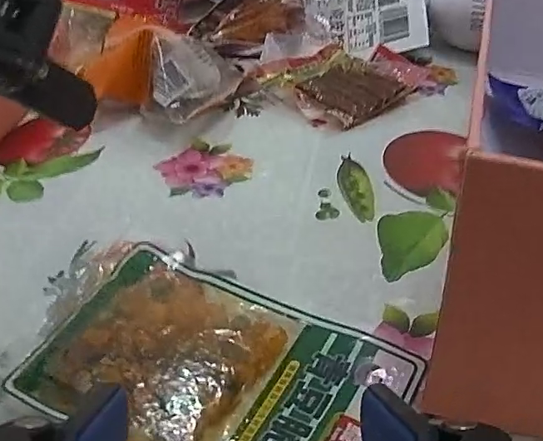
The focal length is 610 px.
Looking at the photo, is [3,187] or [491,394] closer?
[491,394]

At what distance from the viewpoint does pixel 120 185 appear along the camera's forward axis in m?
0.343

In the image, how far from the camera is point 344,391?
0.769 feet

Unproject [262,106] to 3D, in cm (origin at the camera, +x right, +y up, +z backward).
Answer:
(-0.6, 7.5, -40.4)

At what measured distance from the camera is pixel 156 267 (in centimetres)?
28.1

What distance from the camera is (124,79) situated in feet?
1.269

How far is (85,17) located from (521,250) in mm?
414

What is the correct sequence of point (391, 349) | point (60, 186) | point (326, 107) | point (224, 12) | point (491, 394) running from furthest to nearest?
point (224, 12) > point (326, 107) > point (60, 186) > point (391, 349) > point (491, 394)

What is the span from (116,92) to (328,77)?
5.51 inches

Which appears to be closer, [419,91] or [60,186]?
[60,186]

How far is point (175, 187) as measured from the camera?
340mm

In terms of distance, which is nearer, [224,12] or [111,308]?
[111,308]

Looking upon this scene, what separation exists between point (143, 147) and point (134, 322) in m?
0.145

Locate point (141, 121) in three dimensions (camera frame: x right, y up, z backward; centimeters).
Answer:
(-8.5, 6.6, -40.0)

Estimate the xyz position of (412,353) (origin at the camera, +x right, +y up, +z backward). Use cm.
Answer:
(5.9, -5.4, -24.7)

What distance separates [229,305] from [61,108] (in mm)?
116

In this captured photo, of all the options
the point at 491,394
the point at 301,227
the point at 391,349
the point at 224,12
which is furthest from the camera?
the point at 224,12

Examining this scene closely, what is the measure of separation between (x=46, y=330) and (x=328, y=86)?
0.779 feet

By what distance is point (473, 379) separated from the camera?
19.8cm

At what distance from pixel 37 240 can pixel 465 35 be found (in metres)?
0.325

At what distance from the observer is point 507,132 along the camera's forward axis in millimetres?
341

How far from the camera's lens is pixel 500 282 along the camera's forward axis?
16.7 cm

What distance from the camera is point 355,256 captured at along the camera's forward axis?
0.292 metres
